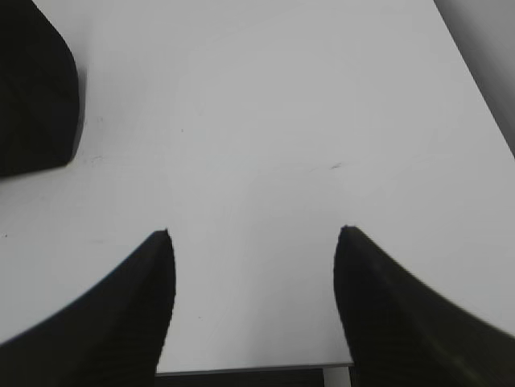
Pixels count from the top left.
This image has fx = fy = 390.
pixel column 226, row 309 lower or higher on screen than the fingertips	lower
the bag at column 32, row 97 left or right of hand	left
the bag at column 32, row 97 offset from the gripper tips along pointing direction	0.266 m
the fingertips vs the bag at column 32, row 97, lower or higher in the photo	lower
